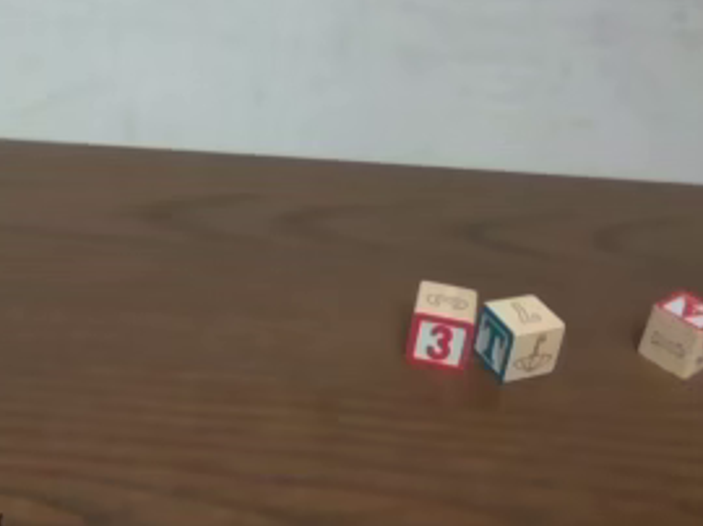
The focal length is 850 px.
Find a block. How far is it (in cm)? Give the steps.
Location: (522, 329)
Opposite edges: (474, 345), (564, 330)
Apparent size = sqrt((564 - 474)^2 + (345 - 330)^2) = 91 px
Actual size ≈ 4.3 cm
Distance = focal length * actual size / apparent size = 850 * 4.3 / 91 = 40.2 cm
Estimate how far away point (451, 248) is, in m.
0.523
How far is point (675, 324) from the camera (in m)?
0.427
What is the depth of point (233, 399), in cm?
38.0
